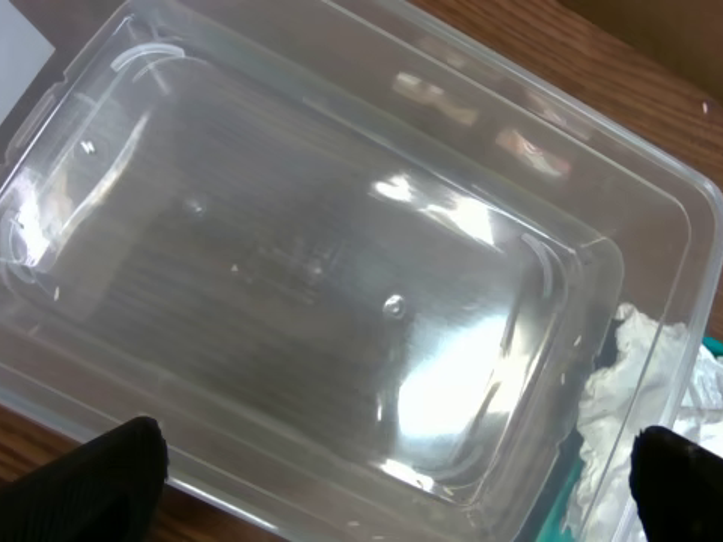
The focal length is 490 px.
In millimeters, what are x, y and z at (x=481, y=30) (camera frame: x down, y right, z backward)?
(-153, 76, -305)

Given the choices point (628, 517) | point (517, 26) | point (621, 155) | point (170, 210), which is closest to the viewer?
point (621, 155)

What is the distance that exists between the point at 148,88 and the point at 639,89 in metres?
0.301

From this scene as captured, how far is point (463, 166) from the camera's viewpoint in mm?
279

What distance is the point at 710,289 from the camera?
17.8 centimetres

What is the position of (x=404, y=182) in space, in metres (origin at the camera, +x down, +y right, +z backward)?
(-0.051, 0.025, -0.281)

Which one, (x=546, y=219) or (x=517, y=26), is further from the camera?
(x=517, y=26)

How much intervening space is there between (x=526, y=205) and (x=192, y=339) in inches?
7.82

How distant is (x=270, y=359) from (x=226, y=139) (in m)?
0.124

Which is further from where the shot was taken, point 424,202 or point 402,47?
point 424,202

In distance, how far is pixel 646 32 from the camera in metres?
0.302

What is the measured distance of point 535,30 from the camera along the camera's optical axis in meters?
0.307

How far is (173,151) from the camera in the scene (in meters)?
0.276

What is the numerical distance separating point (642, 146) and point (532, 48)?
0.152 metres

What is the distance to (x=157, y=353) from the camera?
260mm

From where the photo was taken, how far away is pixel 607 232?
0.271 meters

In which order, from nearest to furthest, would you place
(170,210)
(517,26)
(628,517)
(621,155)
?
(621,155) → (628,517) → (170,210) → (517,26)

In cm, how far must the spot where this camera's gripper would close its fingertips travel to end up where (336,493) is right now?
18.2

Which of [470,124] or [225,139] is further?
[225,139]

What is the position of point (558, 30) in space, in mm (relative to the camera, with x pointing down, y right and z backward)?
(-157, 128, -308)

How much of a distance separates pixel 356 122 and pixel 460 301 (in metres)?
0.119

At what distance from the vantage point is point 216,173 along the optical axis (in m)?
0.276

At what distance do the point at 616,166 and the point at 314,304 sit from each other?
16.3 cm

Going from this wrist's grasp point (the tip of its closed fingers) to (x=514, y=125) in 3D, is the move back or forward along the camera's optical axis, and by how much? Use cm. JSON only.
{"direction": "forward", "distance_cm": 12.2}

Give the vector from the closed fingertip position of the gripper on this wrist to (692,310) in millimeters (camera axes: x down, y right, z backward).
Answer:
(-19, 120, -82)

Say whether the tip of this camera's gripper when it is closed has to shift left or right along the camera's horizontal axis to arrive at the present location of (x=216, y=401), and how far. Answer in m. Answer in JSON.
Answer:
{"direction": "left", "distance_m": 0.081}

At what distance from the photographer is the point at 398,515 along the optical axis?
25.6 centimetres
